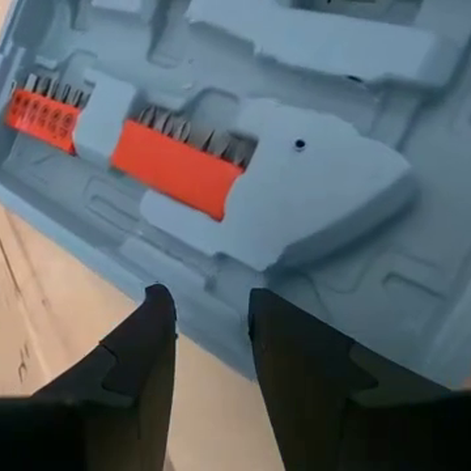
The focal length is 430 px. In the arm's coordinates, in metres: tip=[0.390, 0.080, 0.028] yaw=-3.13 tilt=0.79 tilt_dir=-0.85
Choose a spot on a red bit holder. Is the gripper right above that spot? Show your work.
Red bit holder: at (41, 117)
Where the gripper would land: (245, 311)
Offset right in the image ≈ -0.084 m
Offset up in the image ≈ 0.080 m
Image right, in the arm's axes = (cos(yaw), sin(yaw)) = (cos(-3.13), sin(-3.13)) = (-1.000, -0.012)
Image up, in the arm's axes = (-sin(yaw), cos(yaw)) = (0.012, -1.000)
Move = offset right × image right + offset up × image up = -0.084 × (-1.000, -0.012) + 0.080 × (0.012, -1.000) = (0.085, -0.079) m
New position = tip + move = (0.390, 0.080) + (0.085, -0.079) = (0.475, 0.001) m
Length of the move = √(0.085² + (-0.079)²) = 0.116 m
Lined up (within 0.02 m)? 0.116 ≥ 0.02, so no
